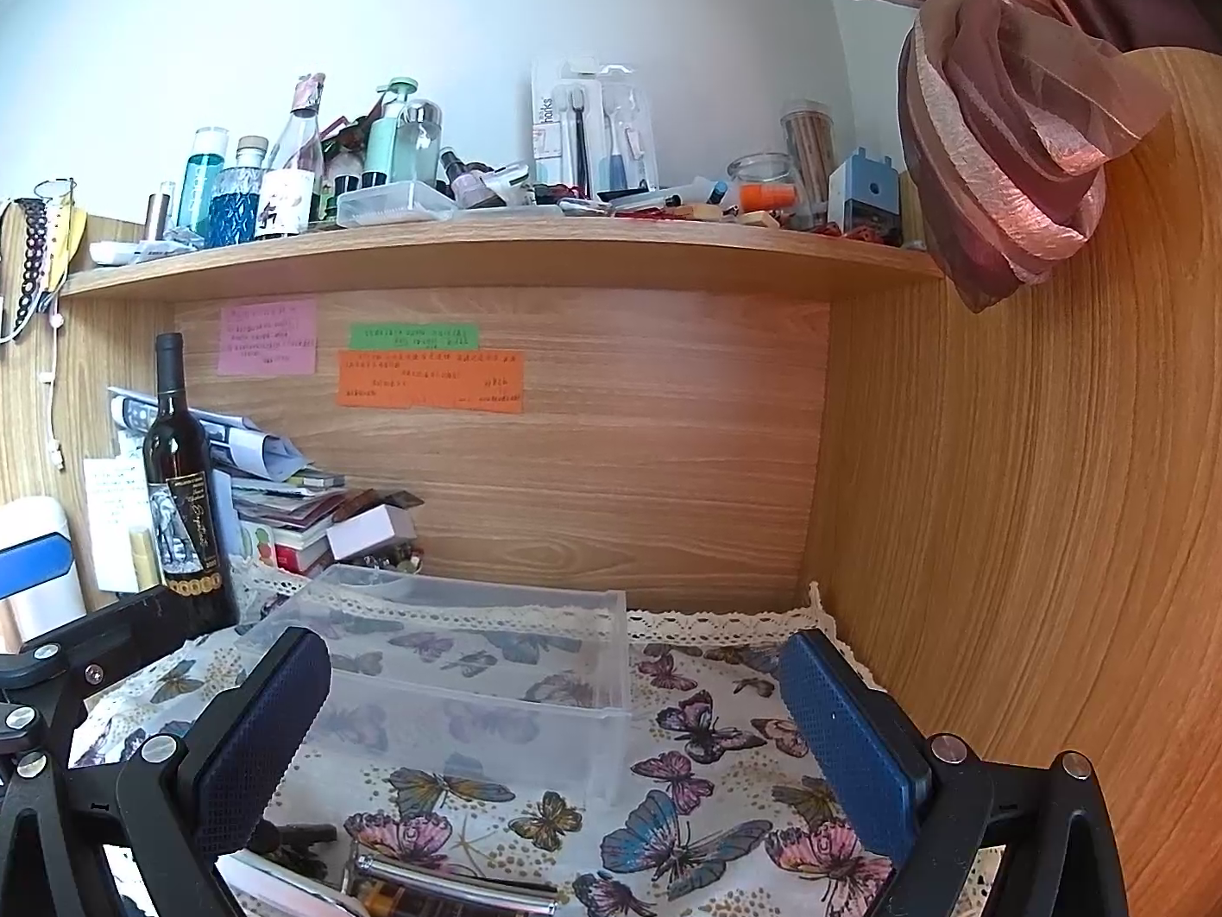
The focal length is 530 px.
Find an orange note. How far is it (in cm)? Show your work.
Pixel: (378, 380)
Edges: (429, 407), (432, 350)
Apparent span = √((432 − 429)² + (407 − 350)²) = 57 px
True span ≈ 5.9 cm
Distance = focal length × true span ÷ apparent span = 530 × 5.9 ÷ 57 = 54.9 cm
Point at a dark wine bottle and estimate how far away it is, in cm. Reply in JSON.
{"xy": [177, 446], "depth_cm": 38.4}
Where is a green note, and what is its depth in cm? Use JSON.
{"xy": [368, 337], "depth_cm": 52.8}
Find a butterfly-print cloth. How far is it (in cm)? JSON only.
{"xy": [728, 867], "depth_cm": 20.9}
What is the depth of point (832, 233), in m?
0.275
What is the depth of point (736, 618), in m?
0.482
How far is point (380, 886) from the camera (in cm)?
19.7
